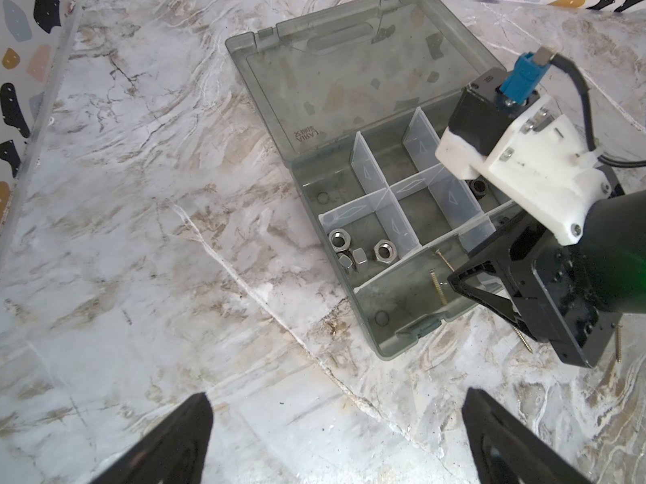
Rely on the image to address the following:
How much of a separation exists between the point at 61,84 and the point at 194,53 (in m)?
0.15

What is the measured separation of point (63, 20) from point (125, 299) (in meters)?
0.43

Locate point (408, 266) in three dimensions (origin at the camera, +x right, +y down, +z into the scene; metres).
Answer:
(0.096, 0.026, 0.296)

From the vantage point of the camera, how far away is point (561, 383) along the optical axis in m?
0.26

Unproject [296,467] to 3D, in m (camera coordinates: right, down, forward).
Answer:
(-0.023, 0.192, 0.240)

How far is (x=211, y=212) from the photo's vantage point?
0.31 metres

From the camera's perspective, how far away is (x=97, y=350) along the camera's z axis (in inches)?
10.51

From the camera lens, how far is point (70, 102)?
0.34 meters

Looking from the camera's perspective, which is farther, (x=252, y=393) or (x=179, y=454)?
(x=252, y=393)

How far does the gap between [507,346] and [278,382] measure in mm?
241

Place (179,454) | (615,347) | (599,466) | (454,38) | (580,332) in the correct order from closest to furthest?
(179,454) < (580,332) < (599,466) < (615,347) < (454,38)

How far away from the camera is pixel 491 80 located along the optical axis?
0.16 m

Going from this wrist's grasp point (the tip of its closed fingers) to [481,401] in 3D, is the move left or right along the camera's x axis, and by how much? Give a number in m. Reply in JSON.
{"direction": "right", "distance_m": 0.043}

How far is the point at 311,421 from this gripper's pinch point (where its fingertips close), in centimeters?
19.1

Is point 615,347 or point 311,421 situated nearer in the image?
point 311,421

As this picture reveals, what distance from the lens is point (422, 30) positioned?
39.6cm

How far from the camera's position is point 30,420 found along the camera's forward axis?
0.819 feet

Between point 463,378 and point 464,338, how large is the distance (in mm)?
37

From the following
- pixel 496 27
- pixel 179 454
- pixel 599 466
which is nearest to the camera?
pixel 179 454

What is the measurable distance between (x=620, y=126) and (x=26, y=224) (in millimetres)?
736

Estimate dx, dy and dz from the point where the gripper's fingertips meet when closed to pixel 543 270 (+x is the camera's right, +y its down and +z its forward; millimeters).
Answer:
(109, -42, 41)

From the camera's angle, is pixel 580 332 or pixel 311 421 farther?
pixel 311 421

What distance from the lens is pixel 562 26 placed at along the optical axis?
41.0 centimetres

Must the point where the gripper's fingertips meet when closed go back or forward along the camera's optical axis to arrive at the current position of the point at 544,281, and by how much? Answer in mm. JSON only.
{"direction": "forward", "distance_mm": 40}

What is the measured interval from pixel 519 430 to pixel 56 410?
358 mm

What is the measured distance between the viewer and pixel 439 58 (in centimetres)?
38.2

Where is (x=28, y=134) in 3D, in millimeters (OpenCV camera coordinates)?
(-380, -131, 384)
